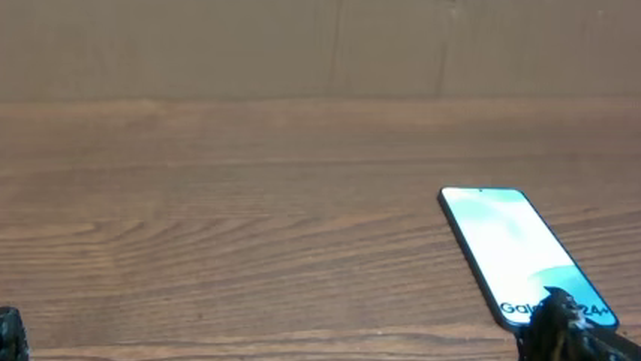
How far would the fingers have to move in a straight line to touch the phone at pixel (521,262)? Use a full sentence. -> The phone at pixel (521,262) is located 32.3 cm from the end effector's fingertips.
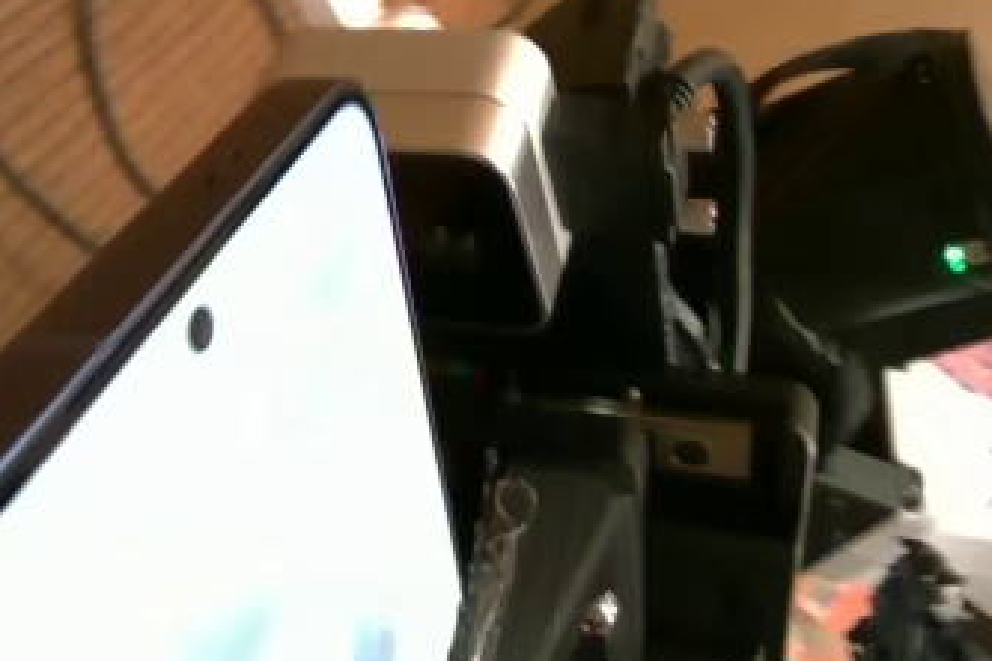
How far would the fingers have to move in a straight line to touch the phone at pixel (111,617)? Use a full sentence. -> The phone at pixel (111,617) is located 4.2 cm from the end effector's fingertips.
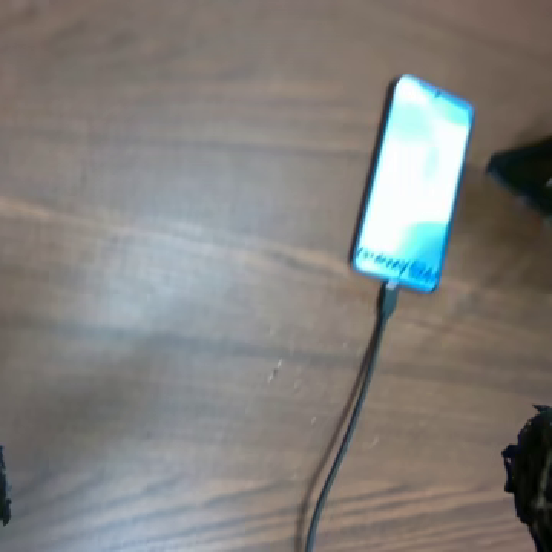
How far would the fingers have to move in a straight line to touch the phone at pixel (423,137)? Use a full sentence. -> The phone at pixel (423,137) is located 35.2 cm from the end effector's fingertips.
